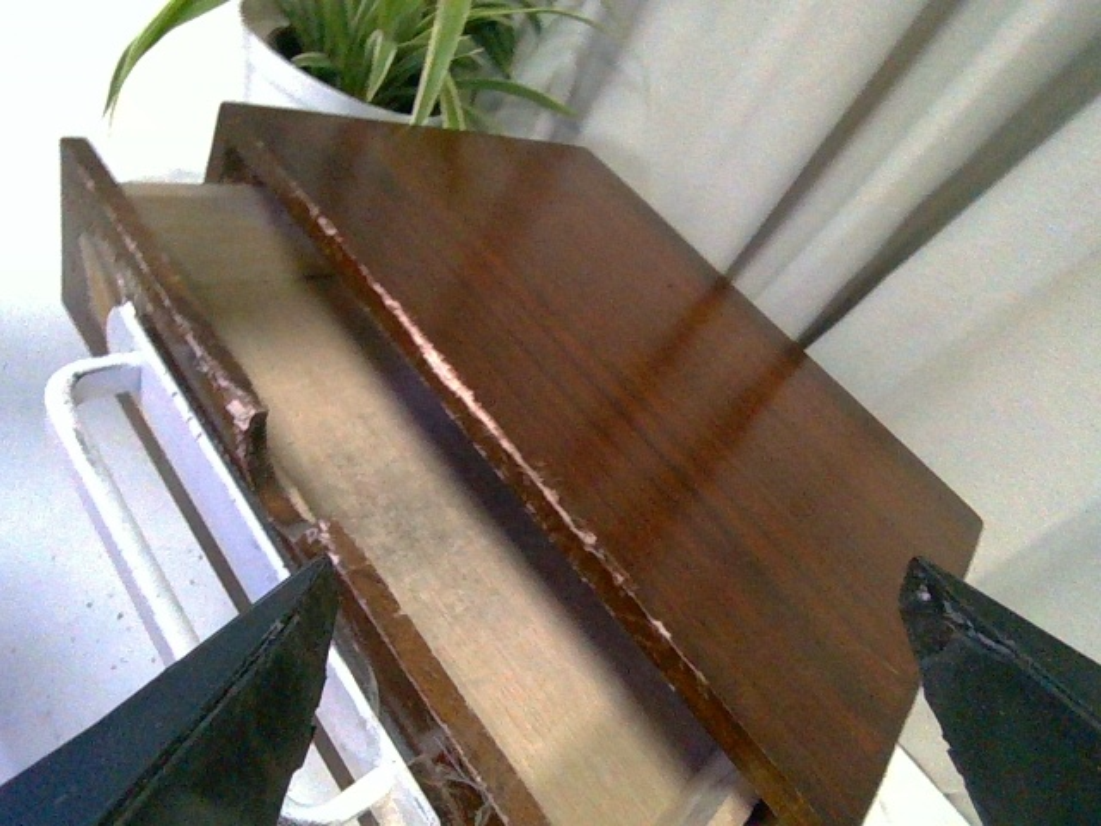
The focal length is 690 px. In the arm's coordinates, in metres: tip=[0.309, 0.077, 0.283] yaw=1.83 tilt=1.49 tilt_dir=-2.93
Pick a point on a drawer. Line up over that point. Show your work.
Drawer: at (398, 518)
Going straight down, the gripper lands at: (421, 794)
Offset right in the image: about -0.007 m
Offset up in the image: about 0.145 m
Image right, in the arm's axes = (cos(yaw), sin(yaw)) = (cos(1.83), sin(1.83)) = (-0.256, 0.967)
Image up, in the arm's axes = (-sin(yaw), cos(yaw)) = (-0.967, -0.256)
Move = offset right * image right + offset up * image up = -0.007 * (-0.256, 0.967) + 0.145 * (-0.967, -0.256) = (-0.138, -0.044) m
Goal = tip + move = (0.309, 0.077) + (-0.138, -0.044) = (0.171, 0.033) m
Distance to move = sqrt((-0.138)^2 + (-0.044)^2) = 0.145 m
Lined up already (within 0.02 m)? 0.145 >= 0.02, so no
